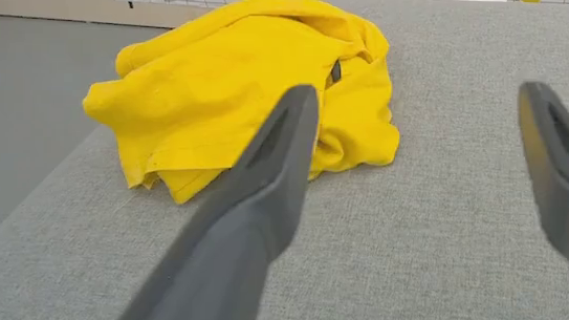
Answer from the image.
Prompt: Depth of the surface at (23, 69) from the viewer (mm)?
Response: About 1249 millimetres.

Prompt: Depth of the surface at (428, 89) from the viewer (mm)?
Response: About 347 millimetres.

Prompt: Depth of the surface at (495, 241) from the viewer (mm)?
Response: About 251 millimetres.

Prompt: Depth of the garment at (232, 83) from the viewer (mm)?
Response: About 298 millimetres.

